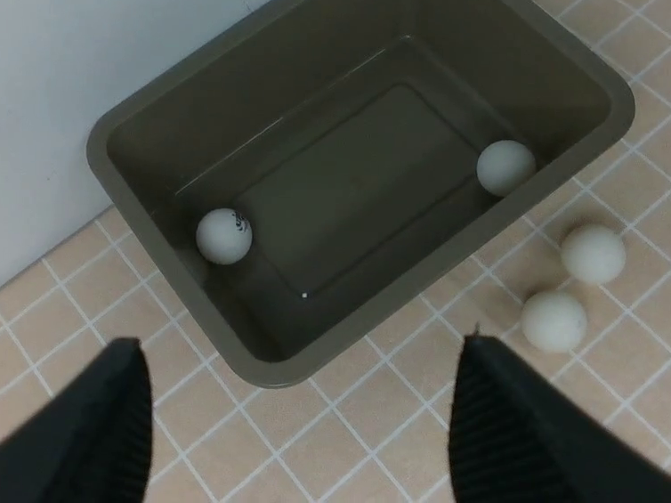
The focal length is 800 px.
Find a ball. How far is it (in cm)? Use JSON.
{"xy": [225, 228], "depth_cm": 55.6}
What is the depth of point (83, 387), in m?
0.10
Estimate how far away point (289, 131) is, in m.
0.63
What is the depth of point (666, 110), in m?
0.60
